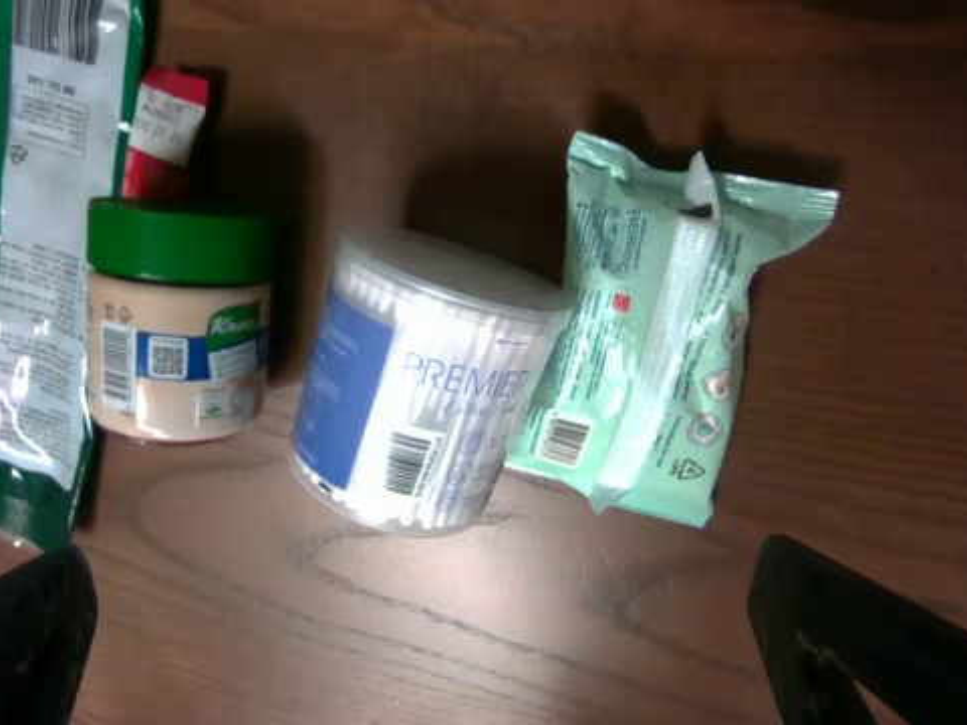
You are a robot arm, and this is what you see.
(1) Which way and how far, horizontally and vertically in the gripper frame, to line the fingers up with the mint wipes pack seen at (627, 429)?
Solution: 3.0 in right; 1.8 in down.
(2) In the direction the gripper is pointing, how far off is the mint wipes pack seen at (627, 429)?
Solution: Approx. 5.0 in.
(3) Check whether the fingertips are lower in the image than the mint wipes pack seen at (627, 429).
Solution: Yes.
